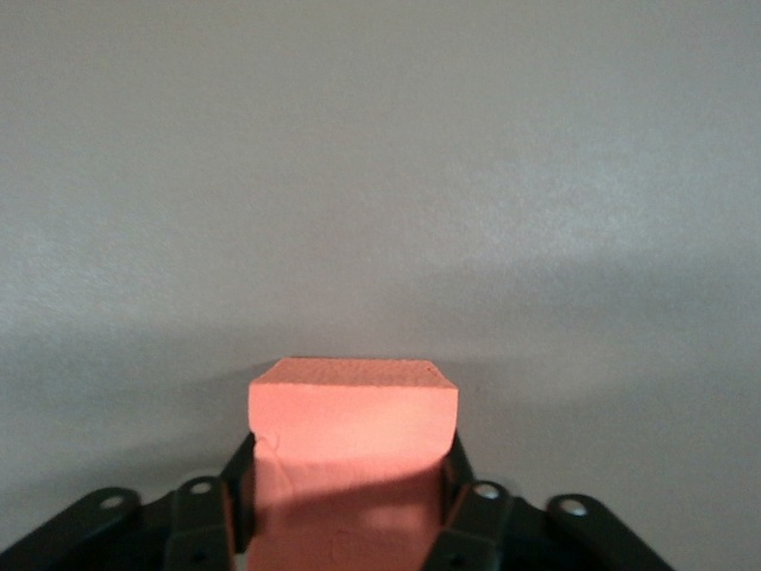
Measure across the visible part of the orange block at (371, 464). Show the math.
Actual size ≈ 5.5 cm
Opposite edges: (256, 464), (440, 464)
Apparent size = 440 − 256 = 184 px
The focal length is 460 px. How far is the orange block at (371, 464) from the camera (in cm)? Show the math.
Depth = focal length × actual size ÷ apparent size = 460 × 5.5 ÷ 184 = 13.8 cm
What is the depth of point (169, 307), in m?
0.18
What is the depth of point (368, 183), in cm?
18.4
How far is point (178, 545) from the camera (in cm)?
8.6
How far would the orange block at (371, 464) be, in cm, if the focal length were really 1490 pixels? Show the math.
Depth = focal length × actual size ÷ apparent size = 1490 × 5.5 ÷ 184 = 44.5 cm
